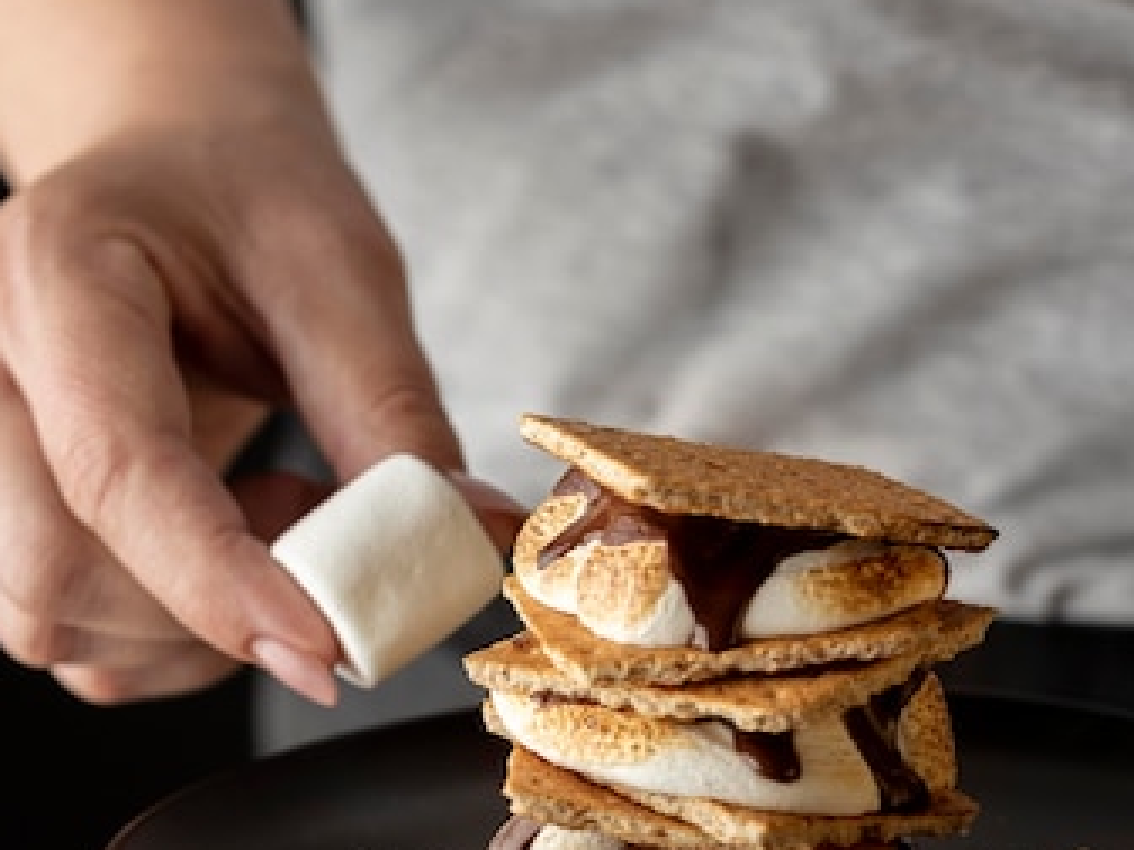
Could you tell me how long the toasted marshmallow at pixel column 666, row 605 is in the real world in mm?

approx. 57 mm

Looking at the picture, what's the actual width of the marshmallow at pixel column 393, row 564 in mm?

approx. 28 mm

what depth is the toasted marshmallow at pixel column 666, row 605 at
Report lengths in mm.

approx. 538 mm

Looking at this photo, what's the depth of the marshmallow at pixel column 393, row 564 in mm?

approx. 580 mm

Estimate the camera's range to the graham cracker at pixel column 754, row 484. Report lengths in mm.

approx. 538 mm

